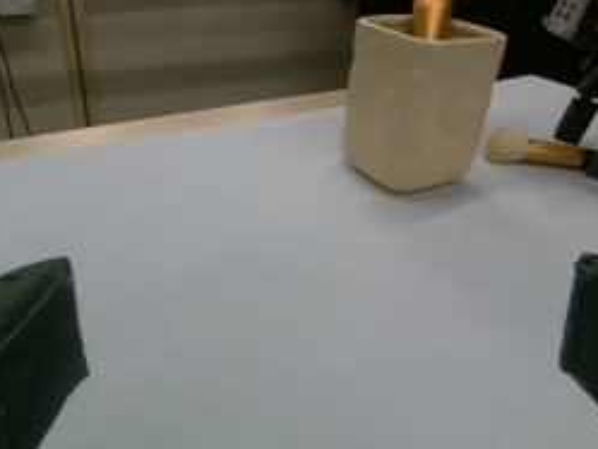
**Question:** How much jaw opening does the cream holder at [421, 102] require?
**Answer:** 99 millimeters

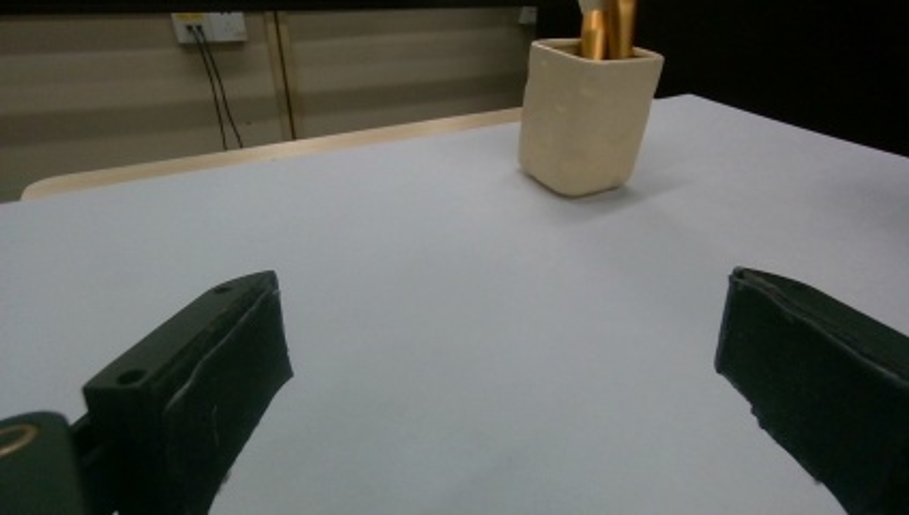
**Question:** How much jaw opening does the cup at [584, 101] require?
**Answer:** 96 millimeters

